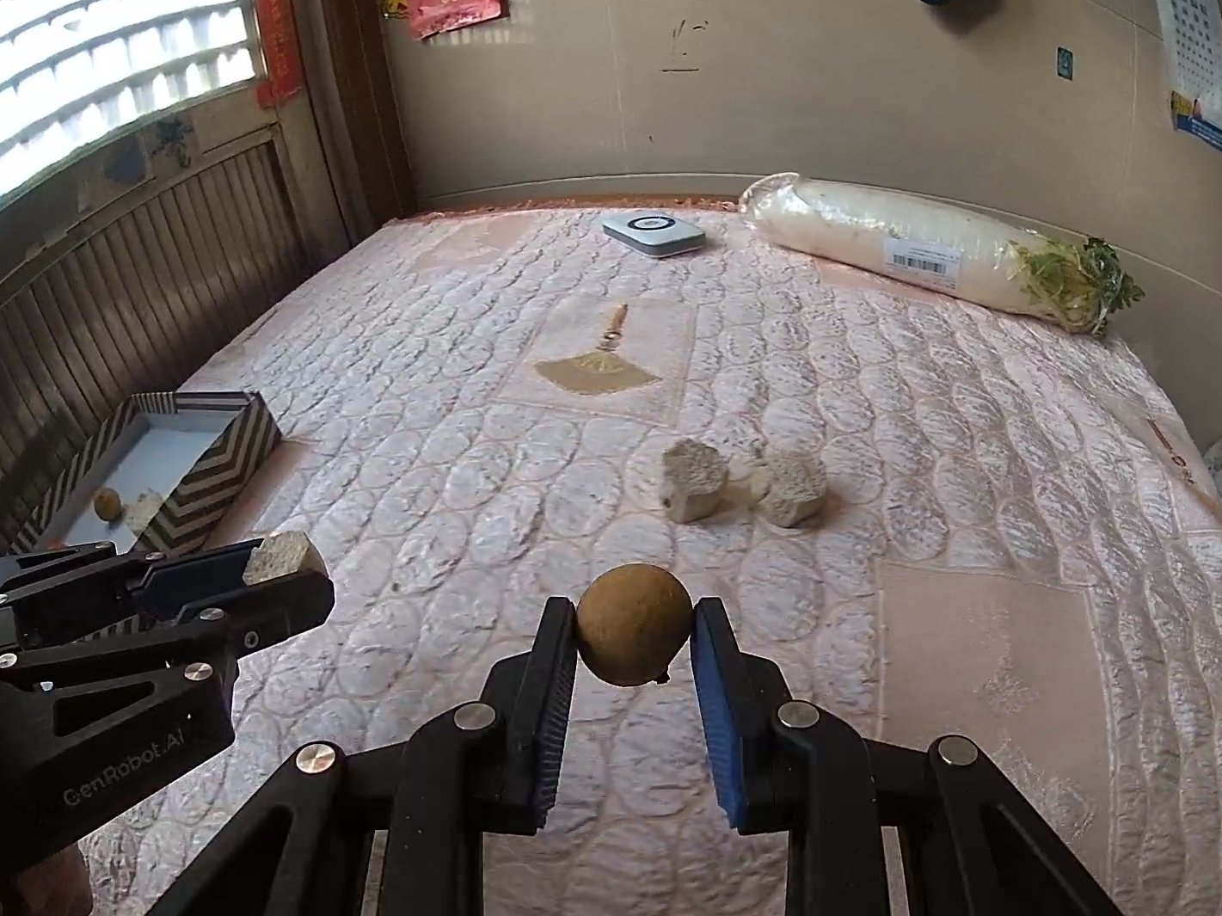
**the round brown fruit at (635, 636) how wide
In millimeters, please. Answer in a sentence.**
The span of the round brown fruit at (635, 636) from edge to edge is 25 mm.

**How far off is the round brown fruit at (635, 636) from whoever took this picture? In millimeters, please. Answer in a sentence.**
Relative to the camera, the round brown fruit at (635, 636) sits at a depth of 108 mm.

